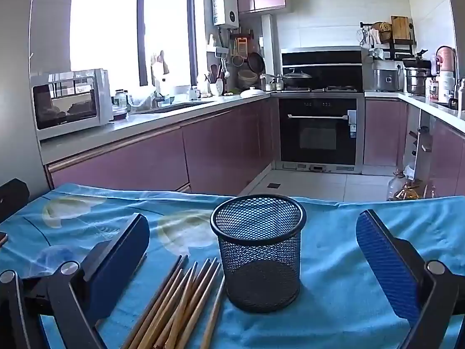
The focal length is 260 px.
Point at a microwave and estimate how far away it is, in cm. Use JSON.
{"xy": [68, 101], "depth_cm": 79.6}
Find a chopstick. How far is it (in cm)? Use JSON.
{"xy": [218, 300], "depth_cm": 22.2}
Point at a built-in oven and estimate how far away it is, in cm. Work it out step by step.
Position in the image: (322, 129)
Endpoints: (280, 132), (363, 133)
Span in pixels = sqrt((363 - 280)^2 + (133 - 132)^2) = 83 px
Physical span: about 78.9 cm
Distance from the camera = focal length * physical span / span in pixels = 260 * 78.9 / 83 = 247.2 cm
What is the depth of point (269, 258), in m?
0.194
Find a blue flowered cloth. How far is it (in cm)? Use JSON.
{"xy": [331, 343], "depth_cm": 15.9}
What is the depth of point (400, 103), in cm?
194.4
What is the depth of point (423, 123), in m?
1.360
